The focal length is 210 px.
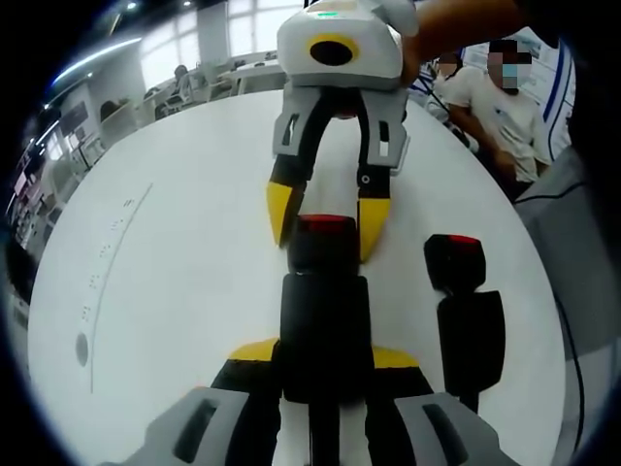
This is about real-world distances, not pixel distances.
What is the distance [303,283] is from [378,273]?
0.227 feet

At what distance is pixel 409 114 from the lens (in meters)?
0.402

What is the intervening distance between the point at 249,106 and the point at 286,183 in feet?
1.365

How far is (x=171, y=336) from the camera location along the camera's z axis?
4.86 inches

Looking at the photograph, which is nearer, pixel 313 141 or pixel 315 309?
pixel 315 309

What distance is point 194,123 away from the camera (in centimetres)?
35.7

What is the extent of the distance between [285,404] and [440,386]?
113mm

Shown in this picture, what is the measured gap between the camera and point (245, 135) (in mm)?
292

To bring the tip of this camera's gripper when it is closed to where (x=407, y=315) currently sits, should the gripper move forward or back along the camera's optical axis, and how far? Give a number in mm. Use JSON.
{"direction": "forward", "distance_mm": 27}

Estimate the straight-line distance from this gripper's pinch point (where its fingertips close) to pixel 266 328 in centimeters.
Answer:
4.6

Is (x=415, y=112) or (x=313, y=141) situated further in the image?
(x=415, y=112)

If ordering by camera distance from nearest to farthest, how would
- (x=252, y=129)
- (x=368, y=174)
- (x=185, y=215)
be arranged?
(x=368, y=174) → (x=185, y=215) → (x=252, y=129)

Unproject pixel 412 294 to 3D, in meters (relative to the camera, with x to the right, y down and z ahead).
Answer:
(0.076, 0.037, 0.152)

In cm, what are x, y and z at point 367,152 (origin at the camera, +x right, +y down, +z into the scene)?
(3.4, -6.9, 13.3)

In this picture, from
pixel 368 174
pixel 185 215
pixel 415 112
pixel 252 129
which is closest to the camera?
pixel 368 174

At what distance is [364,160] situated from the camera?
0.444ft

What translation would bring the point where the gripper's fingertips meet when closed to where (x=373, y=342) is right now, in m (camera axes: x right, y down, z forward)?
(0.034, 0.007, 0.016)

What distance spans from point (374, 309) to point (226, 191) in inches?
7.71

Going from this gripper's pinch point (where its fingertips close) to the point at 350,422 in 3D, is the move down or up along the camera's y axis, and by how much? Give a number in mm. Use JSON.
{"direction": "down", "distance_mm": 57}

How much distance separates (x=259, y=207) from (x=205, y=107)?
21.27 inches

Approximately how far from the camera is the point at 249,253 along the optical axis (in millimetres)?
168

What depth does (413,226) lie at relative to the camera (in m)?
0.191

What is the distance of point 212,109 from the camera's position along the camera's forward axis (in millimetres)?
413

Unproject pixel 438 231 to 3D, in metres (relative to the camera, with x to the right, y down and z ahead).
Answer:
(0.124, -0.019, 0.190)

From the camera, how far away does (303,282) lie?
126 mm

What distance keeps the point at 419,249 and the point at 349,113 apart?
5.61 inches
